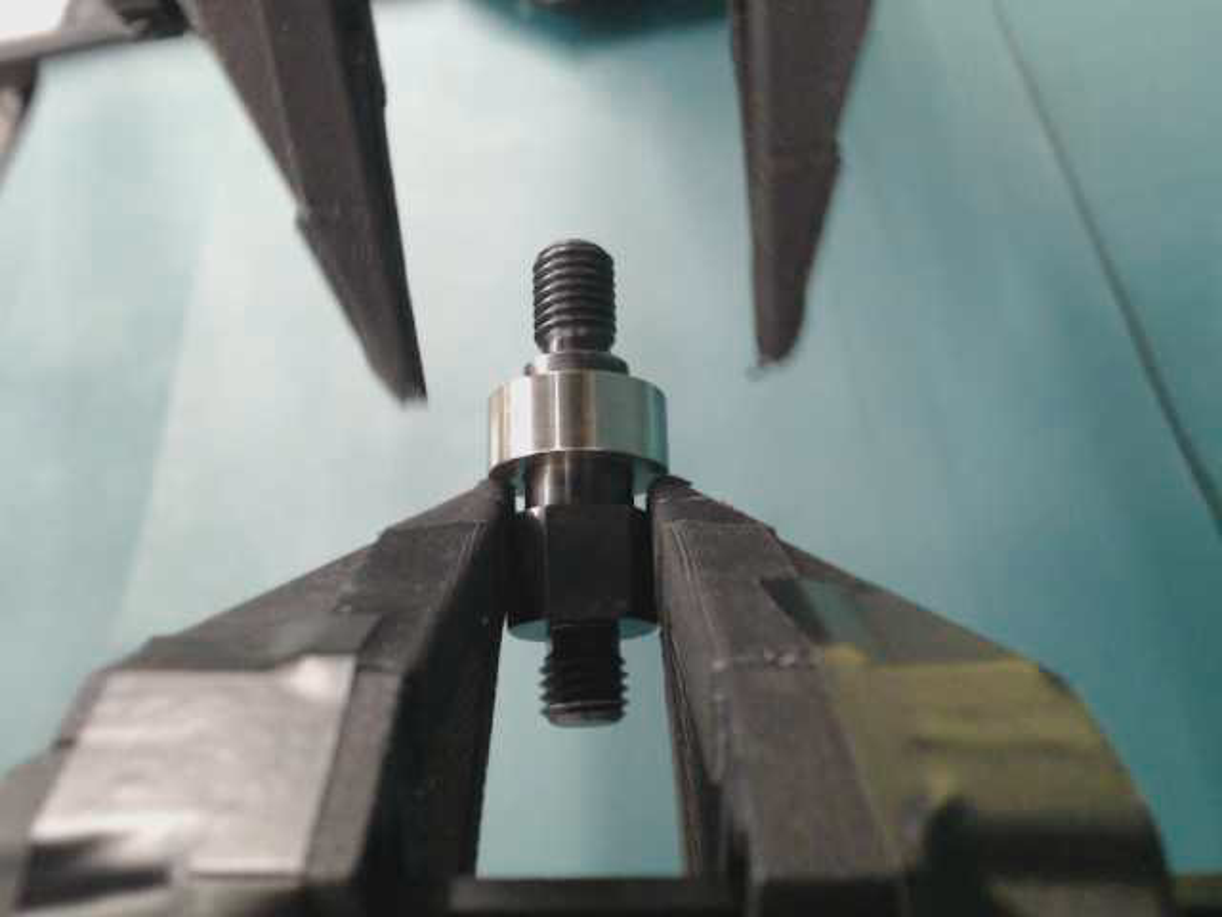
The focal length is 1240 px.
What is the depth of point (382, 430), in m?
0.428
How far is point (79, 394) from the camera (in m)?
0.464
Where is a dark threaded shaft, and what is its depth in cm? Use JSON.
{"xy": [575, 272], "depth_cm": 16.7}
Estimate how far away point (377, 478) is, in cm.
41.6
